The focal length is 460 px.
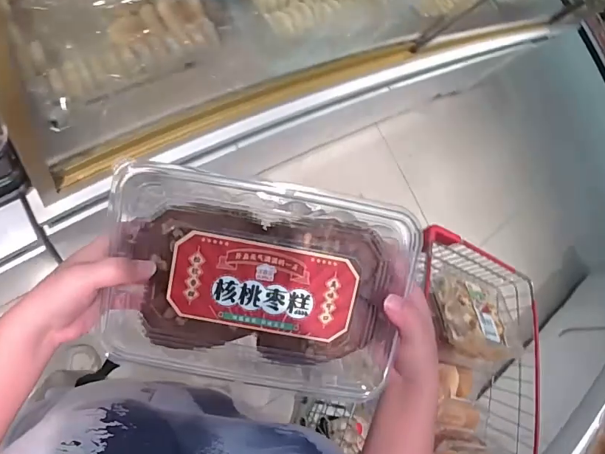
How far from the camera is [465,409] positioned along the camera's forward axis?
2.914ft

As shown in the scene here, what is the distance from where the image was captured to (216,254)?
12.88 inches

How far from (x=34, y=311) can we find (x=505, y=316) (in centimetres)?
98.5

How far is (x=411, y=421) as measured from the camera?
378 mm

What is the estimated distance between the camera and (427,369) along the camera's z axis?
366 mm

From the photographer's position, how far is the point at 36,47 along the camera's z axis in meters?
0.540

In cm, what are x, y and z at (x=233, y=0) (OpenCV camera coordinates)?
(-9.6, -37.7, 68.1)

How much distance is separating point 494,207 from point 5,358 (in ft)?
6.401

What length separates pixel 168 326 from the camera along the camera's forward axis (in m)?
0.330

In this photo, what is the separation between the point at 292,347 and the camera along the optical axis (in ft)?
1.143

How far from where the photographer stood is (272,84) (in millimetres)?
768

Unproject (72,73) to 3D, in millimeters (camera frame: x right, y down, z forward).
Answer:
(-314, -227, 557)

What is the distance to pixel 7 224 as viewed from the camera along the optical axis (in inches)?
22.47

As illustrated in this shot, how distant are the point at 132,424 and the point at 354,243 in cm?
21.0

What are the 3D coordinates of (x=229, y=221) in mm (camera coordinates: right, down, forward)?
(-56, -4, 341)
